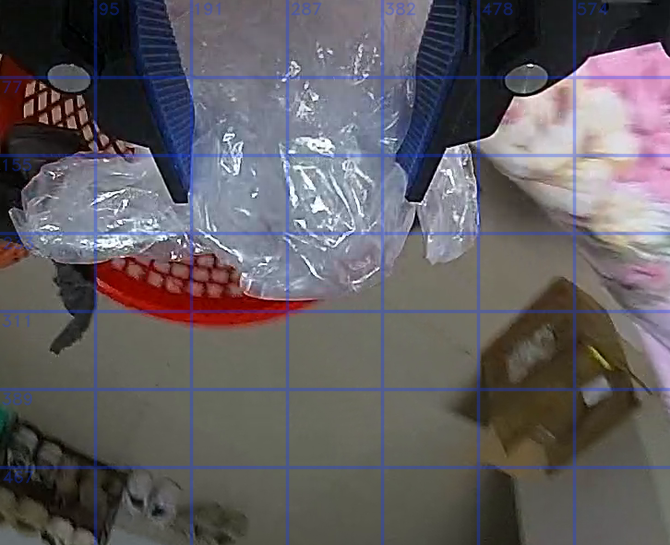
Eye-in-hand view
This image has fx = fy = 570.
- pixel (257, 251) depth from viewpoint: 0.14 m.
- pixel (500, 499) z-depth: 1.55 m.
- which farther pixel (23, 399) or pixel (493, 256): Pixel (23, 399).
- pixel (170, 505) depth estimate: 1.56 m.
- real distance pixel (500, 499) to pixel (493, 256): 0.87 m.
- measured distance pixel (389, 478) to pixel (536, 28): 1.56 m.
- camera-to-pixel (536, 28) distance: 0.07 m.
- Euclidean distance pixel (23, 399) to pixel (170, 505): 0.54 m.
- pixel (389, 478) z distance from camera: 1.50 m.
